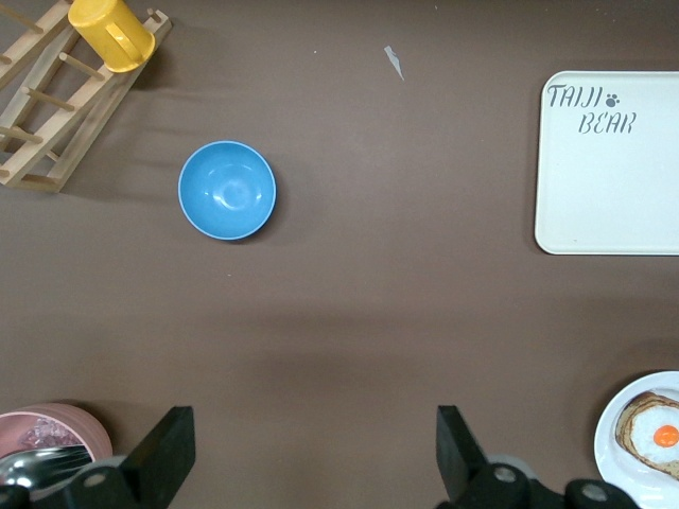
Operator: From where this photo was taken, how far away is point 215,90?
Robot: Approximately 0.602 meters.
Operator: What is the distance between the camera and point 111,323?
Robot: Approximately 0.637 meters.
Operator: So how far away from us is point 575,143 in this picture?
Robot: Approximately 0.605 meters.
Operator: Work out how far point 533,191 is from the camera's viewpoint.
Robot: Approximately 0.614 meters.
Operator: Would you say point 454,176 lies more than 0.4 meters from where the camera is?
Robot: Yes.
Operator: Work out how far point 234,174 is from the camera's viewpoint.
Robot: Approximately 0.598 meters.
